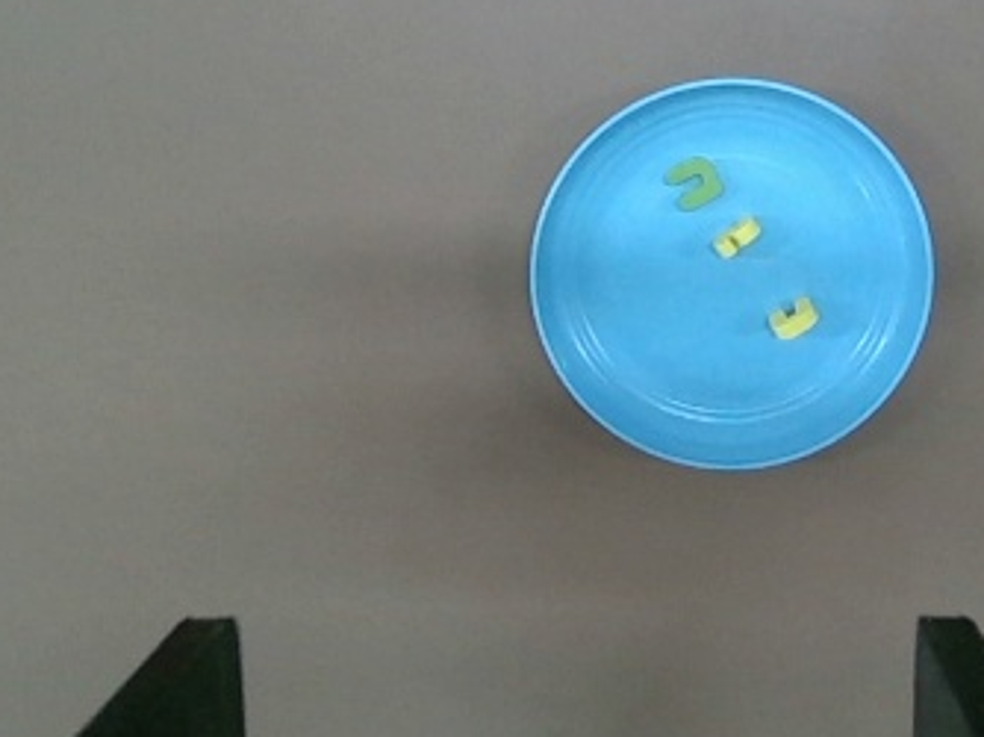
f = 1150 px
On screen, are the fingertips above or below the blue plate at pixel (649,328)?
below
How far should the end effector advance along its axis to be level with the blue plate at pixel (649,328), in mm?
~417 mm
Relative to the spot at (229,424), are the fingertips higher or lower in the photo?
lower
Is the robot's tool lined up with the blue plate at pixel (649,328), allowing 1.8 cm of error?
no
